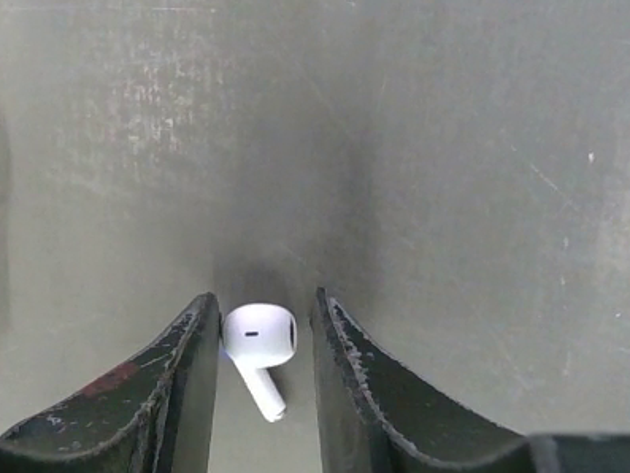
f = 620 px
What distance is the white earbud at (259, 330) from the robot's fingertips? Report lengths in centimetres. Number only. 0.6
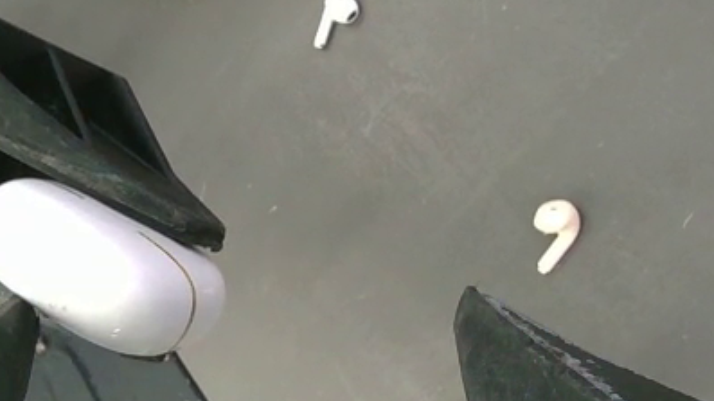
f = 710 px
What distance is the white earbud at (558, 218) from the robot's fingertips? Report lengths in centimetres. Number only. 19.6
